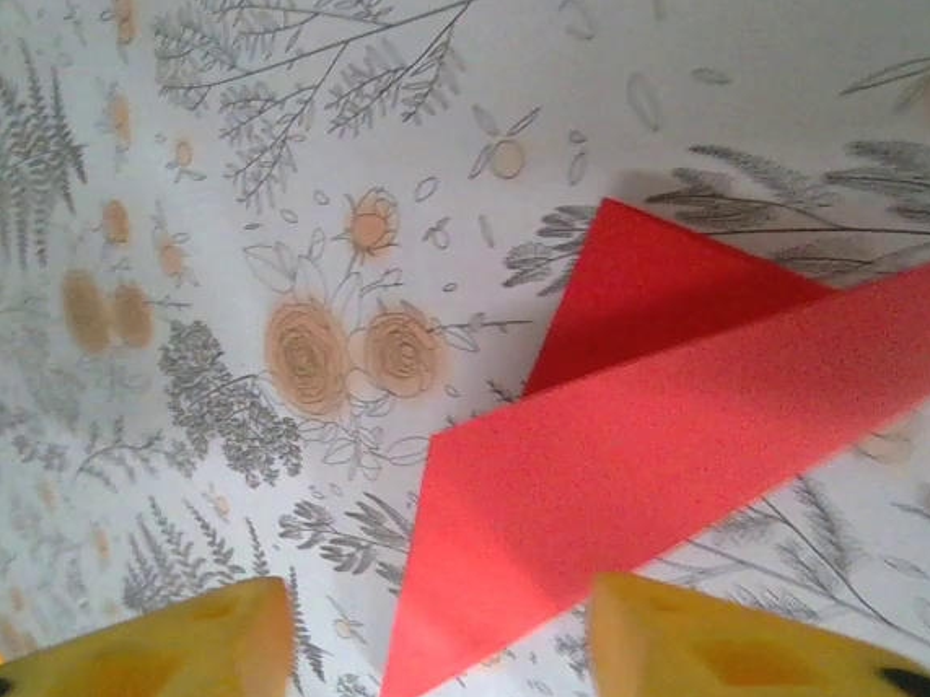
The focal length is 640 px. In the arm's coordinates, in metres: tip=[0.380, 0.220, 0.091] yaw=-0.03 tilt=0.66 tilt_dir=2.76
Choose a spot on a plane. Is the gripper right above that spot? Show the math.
Plane: pixel (673, 477)
Where the gripper would land: (597, 472)
Gap right in the image ≈ 0.016 m
Gap up in the image ≈ 0.001 m
Image right, in the arm's axes = (cos(yaw), sin(yaw)) = (cos(-0.03), sin(-0.03)) = (1.000, -0.030)
Image up, in the arm's axes = (-sin(yaw), cos(yaw)) = (0.030, 1.000)
Move = gap right · image right + gap up · image up = 0.016 · (1.000, -0.030) + 0.001 · (0.030, 1.000) = (0.016, 0.001) m
New position = tip + move = (0.380, 0.220) + (0.016, 0.001) = (0.396, 0.221) m
Length of the move = √(0.016² + 0.001²) = 0.016 m
Lined up (within 0.02 m)? 0.016 < 0.02, so yes
